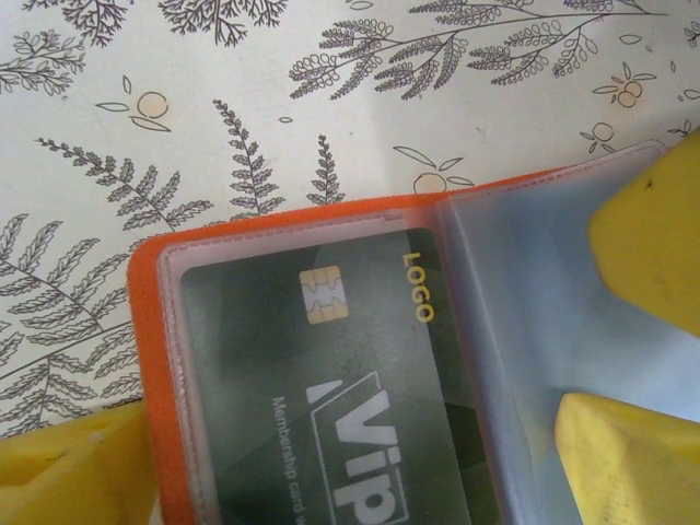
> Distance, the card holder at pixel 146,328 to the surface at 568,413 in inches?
Roughly 3.5 inches.
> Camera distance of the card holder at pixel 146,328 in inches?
Roughly 3.3 inches.
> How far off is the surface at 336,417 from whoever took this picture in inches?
Roughly 3.4 inches.
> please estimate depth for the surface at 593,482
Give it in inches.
Roughly 3.2 inches.
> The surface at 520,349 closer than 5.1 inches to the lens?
Yep.
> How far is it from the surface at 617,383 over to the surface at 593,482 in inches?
Roughly 0.9 inches.
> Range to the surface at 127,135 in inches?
Roughly 4.2 inches.
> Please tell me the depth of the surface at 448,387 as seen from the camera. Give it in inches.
Roughly 3.4 inches.
